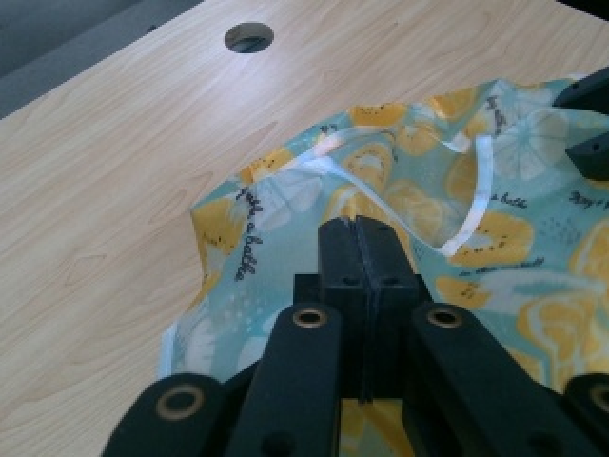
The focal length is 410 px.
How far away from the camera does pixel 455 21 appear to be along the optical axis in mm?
408

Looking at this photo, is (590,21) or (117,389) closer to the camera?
(117,389)

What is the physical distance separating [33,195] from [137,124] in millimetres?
99

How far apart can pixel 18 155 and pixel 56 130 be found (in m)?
0.036

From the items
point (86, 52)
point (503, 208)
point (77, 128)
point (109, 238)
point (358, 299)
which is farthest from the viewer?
point (86, 52)

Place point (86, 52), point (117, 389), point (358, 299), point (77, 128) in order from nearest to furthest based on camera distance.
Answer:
1. point (358, 299)
2. point (117, 389)
3. point (77, 128)
4. point (86, 52)

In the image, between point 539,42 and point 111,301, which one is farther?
point 539,42

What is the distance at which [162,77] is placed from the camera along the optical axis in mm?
388

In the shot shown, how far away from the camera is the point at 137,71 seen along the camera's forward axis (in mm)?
393

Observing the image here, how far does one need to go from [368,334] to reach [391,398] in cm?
1.5

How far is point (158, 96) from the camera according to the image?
374 mm

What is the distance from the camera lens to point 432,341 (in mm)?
66

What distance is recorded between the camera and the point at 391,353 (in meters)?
0.082

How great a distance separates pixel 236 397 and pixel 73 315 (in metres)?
0.255

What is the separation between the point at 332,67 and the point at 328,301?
34.4 centimetres

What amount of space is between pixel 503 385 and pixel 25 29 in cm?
175.8

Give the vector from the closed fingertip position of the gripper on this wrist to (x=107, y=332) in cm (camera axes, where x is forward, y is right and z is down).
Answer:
(15.4, -13.8, 5.9)

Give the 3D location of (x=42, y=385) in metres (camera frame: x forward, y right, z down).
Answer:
(0.252, -0.160, 0.096)

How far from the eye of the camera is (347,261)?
0.089 metres

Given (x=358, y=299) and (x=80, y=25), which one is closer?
(x=358, y=299)

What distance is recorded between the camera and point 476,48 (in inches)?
15.23

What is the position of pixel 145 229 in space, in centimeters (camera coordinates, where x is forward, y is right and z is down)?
(30.5, -11.6, 0.1)

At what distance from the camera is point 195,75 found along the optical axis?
38.7 cm

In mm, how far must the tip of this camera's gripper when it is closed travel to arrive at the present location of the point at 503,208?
117

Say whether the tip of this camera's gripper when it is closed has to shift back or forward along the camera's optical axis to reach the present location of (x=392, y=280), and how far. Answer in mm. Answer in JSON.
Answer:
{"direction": "back", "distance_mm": 32}

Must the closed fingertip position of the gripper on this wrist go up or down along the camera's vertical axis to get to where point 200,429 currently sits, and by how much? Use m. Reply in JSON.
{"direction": "down", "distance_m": 0.018}

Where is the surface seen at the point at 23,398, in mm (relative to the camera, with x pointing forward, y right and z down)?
(249, -169, 103)
